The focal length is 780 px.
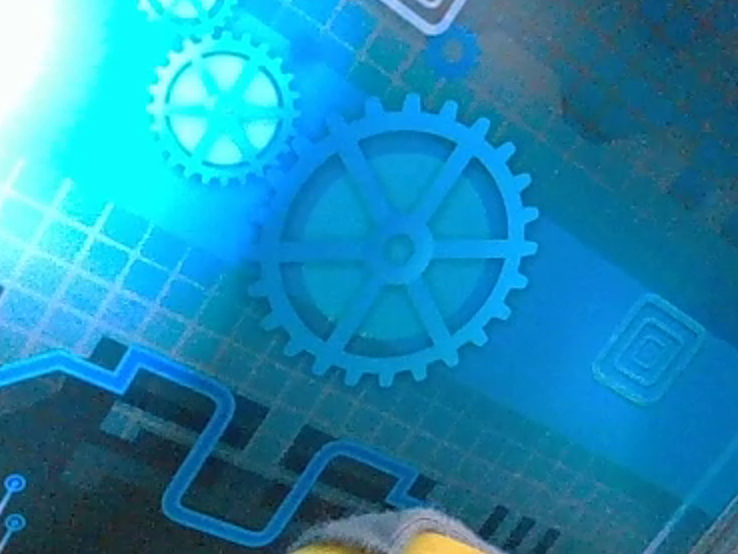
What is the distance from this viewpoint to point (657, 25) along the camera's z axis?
2.359 ft

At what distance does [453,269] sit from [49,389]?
386mm

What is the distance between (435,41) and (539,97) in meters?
0.12

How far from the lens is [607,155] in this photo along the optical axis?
0.76 metres

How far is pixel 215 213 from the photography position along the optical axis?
0.68 metres

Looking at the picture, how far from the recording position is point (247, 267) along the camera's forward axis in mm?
700

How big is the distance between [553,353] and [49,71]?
0.55m

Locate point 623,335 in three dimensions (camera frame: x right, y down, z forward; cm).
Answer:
(27.7, 6.3, 84.1)

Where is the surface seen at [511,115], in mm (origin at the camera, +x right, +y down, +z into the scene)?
(131, -149, 715)

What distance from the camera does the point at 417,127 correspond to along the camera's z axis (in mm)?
695

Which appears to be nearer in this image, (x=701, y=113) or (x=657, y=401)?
(x=701, y=113)

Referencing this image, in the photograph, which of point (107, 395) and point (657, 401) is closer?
point (107, 395)

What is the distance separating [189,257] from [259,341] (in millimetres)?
105

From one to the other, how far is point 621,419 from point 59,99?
66.9 cm

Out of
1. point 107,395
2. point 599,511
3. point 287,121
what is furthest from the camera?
point 599,511

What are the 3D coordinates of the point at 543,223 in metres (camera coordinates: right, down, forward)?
(0.172, -0.053, 0.765)

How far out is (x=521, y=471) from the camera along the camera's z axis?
87.3 centimetres

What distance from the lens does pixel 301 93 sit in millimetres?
658

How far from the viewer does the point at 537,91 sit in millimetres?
713

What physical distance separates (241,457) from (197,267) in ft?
0.67

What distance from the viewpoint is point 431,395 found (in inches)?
31.65

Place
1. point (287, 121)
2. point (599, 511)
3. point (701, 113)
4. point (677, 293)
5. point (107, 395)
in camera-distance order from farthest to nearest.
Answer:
point (599, 511)
point (677, 293)
point (701, 113)
point (107, 395)
point (287, 121)

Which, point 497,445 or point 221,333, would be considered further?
point 497,445
